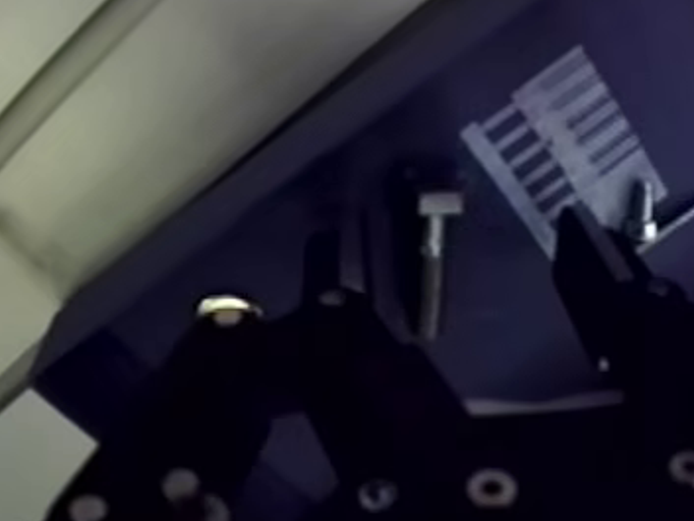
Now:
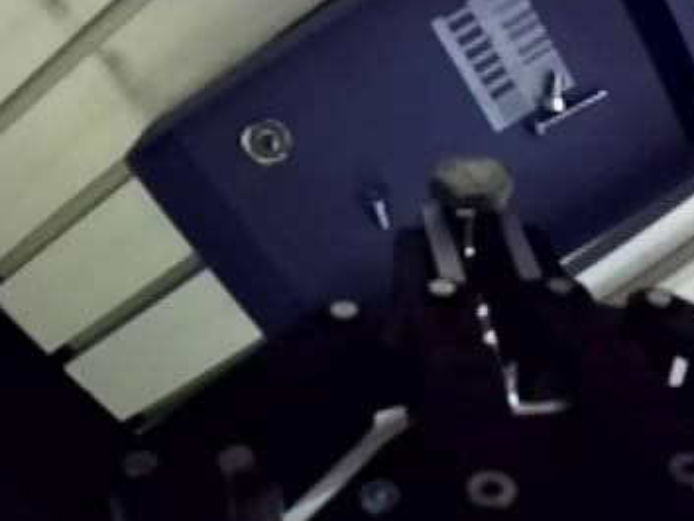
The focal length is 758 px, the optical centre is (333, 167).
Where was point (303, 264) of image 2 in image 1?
[302, 455]
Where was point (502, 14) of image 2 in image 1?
[566, 108]
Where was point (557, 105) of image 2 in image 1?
[648, 232]
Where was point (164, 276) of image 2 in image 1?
hidden
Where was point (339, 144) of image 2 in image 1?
hidden
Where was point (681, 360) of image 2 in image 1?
on the gripper
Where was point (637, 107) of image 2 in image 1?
out of view
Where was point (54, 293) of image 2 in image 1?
out of view
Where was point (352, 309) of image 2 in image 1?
on the gripper
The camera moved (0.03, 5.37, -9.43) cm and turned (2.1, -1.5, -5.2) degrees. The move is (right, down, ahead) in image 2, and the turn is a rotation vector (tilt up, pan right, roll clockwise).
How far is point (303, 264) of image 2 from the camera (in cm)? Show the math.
In image 1: (302, 455)
Lens distortion: too large to triangulate
Estimated depth ≈ 30.7 cm
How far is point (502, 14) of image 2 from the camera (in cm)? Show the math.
In image 1: (566, 108)
Lens distortion: too large to triangulate
Estimated depth ≈ 26.8 cm
